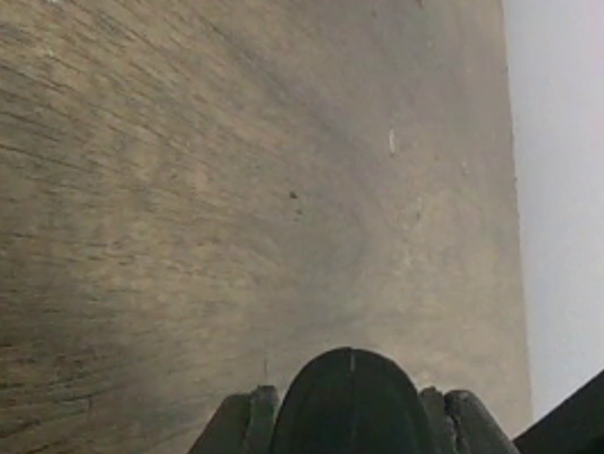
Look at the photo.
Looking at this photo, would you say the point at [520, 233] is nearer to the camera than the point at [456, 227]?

no

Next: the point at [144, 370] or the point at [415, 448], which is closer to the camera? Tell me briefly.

The point at [415, 448], by the look of it.

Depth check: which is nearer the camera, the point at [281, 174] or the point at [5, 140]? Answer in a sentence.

The point at [5, 140] is closer.

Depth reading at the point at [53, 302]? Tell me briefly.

11.2 centimetres or so.

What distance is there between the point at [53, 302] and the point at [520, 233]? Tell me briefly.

Just about 73.5 centimetres.

